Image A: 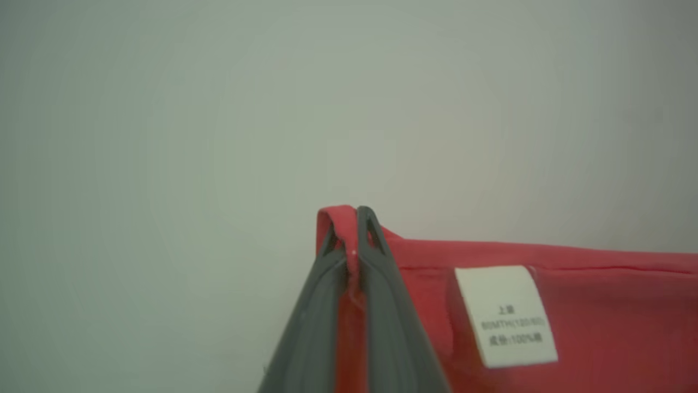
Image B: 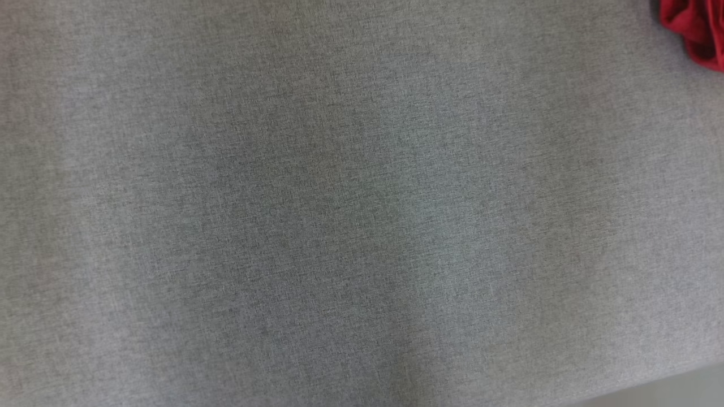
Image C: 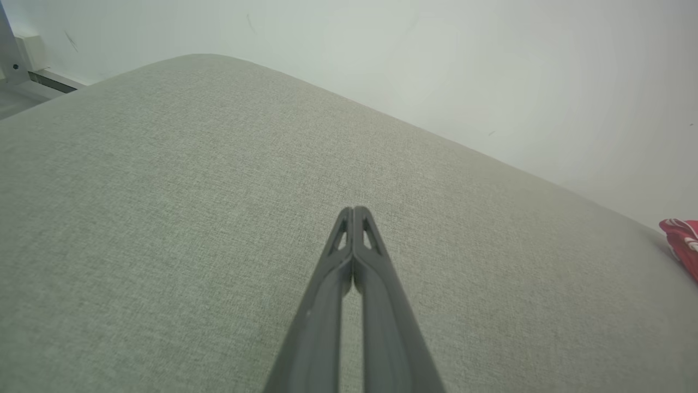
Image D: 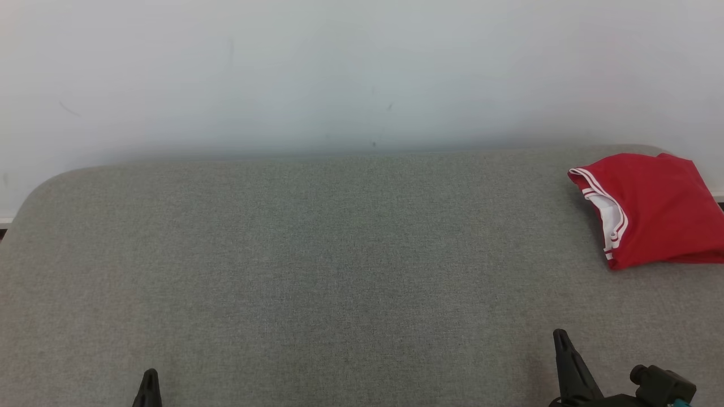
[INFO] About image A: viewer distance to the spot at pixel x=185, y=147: 267 millimetres
